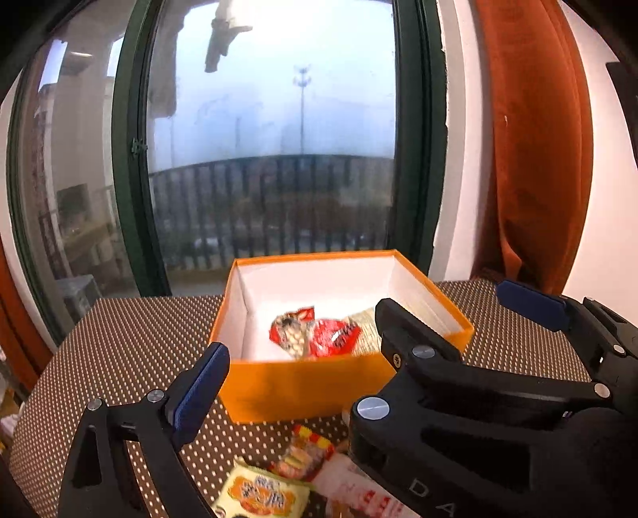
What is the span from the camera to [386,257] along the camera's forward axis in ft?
1.434

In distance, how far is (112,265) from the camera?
25.22 inches

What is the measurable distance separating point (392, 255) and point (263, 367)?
32.1 centimetres

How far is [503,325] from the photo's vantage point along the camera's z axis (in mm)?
405

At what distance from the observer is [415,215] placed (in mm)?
658

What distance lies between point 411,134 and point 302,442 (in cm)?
70.3

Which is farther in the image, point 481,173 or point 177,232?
point 177,232

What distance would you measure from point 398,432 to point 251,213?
2.141 feet

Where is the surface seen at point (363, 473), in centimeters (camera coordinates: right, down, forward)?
(4.3, 20.2, 18.9)

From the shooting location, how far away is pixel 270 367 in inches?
8.04

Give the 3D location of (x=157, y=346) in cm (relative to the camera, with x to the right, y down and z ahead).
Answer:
(-29.2, 12.3, 35.1)

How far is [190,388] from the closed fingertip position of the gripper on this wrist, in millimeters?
74

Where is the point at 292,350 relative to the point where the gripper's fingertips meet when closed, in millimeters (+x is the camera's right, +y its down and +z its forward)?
(-41, 70, 207)

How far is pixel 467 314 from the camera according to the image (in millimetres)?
444

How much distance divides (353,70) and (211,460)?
2.718ft

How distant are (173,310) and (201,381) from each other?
457mm

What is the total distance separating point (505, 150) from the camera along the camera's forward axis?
0.377 metres

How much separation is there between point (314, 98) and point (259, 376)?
0.621 m

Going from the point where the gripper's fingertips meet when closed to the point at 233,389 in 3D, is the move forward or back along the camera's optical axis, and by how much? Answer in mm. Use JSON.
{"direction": "forward", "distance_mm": 84}

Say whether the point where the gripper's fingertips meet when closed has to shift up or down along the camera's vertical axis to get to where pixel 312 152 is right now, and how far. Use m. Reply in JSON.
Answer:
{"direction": "up", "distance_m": 0.358}

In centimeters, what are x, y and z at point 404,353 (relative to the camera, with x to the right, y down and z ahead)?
(2.8, 2.5, 7.5)

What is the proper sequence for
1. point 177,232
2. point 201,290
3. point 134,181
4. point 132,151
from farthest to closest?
point 201,290, point 177,232, point 134,181, point 132,151

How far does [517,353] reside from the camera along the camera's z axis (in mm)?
329

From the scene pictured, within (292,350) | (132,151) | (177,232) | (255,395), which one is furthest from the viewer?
(177,232)

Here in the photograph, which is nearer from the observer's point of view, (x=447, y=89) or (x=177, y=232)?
(x=447, y=89)

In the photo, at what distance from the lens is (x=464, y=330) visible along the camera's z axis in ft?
0.790

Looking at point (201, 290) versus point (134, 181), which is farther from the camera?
point (201, 290)
